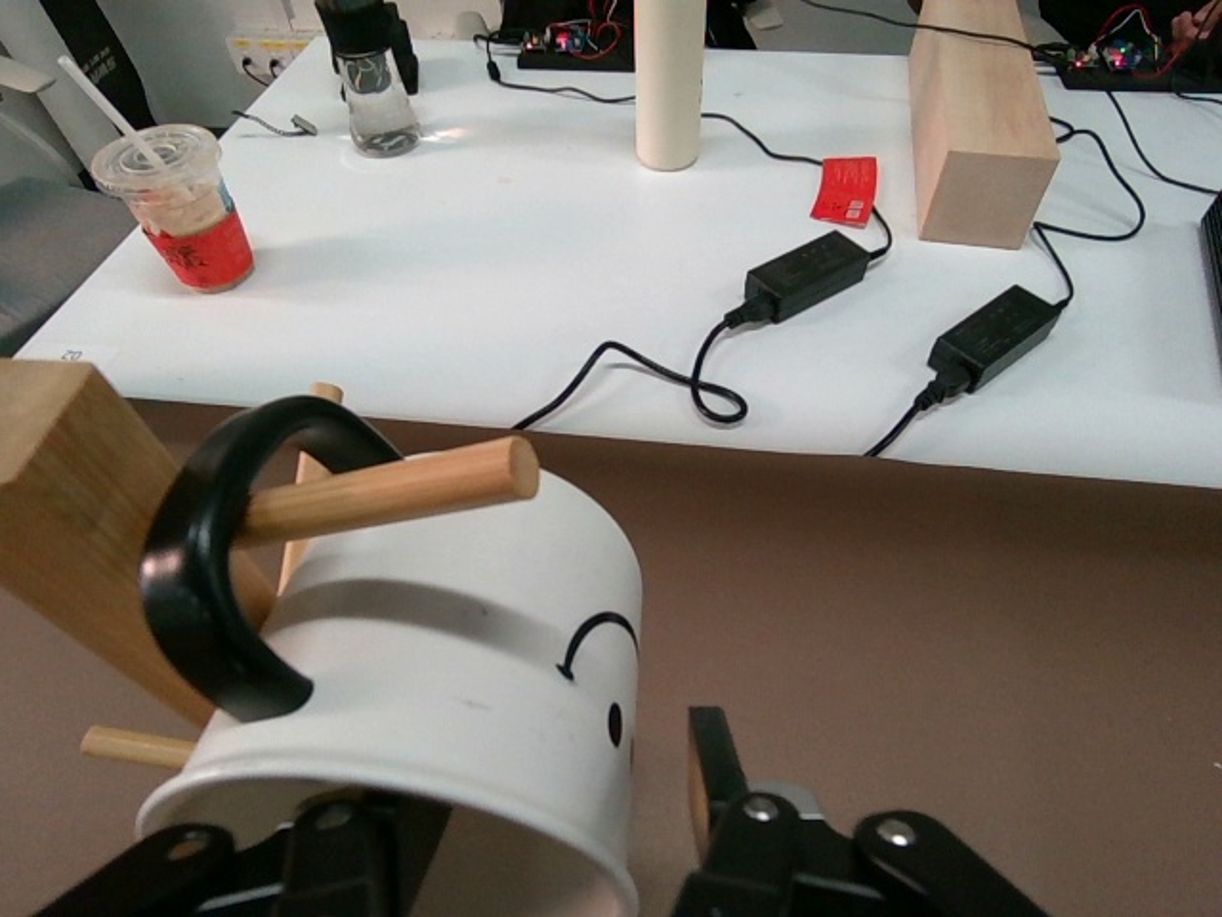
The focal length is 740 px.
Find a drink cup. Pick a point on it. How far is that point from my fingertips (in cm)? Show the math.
Where the fingertips would meet: at (570, 746), depth ≈ 16.4 cm
Drink cup: at (184, 213), depth ≈ 61.7 cm
Forward = object depth − fingertip depth = 61.7 − 16.4 = 45.3 cm
Right of the fingertips ≈ -35.4 cm
Down from the fingertips ≈ -27.6 cm
Total distance = √(forward² + right² + down²) = √(45.3² + (-35.4)² + (-27.6)²) = 63.8 cm
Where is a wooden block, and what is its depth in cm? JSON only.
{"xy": [974, 115], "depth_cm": 67.5}
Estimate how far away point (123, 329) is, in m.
0.65
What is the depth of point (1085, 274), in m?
0.67
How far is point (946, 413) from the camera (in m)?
0.57
